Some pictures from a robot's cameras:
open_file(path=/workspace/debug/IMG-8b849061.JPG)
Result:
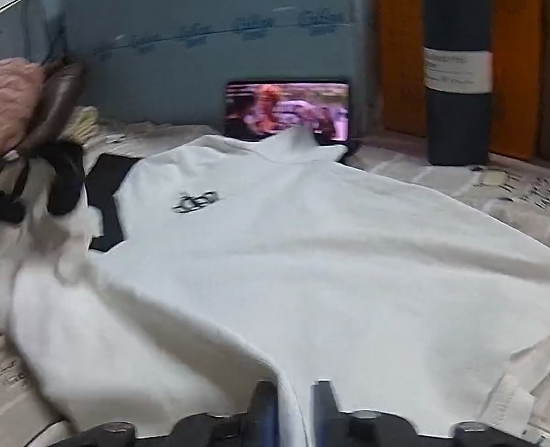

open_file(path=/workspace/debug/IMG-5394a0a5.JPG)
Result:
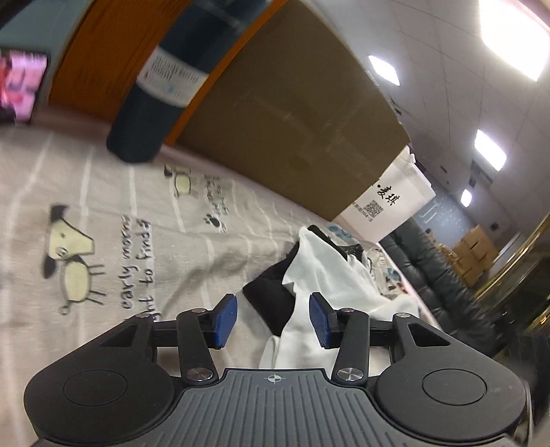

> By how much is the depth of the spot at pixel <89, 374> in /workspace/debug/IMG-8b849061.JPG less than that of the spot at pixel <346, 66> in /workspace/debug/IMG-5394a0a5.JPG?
15.5 centimeters
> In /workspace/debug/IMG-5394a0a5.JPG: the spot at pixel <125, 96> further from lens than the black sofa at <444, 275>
no
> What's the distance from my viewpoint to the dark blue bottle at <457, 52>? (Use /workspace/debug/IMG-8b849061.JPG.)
roughly 42.2 centimeters
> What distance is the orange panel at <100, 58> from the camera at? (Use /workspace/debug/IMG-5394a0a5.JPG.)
roughly 18.8 centimeters
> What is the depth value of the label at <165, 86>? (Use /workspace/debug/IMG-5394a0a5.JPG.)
roughly 19.3 centimeters
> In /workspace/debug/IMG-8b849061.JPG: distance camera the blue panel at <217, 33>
roughly 57.4 centimeters
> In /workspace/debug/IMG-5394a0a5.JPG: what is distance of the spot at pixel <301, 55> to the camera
roughly 30.1 centimeters
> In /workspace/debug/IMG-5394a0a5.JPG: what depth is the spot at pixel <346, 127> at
roughly 42.7 centimeters
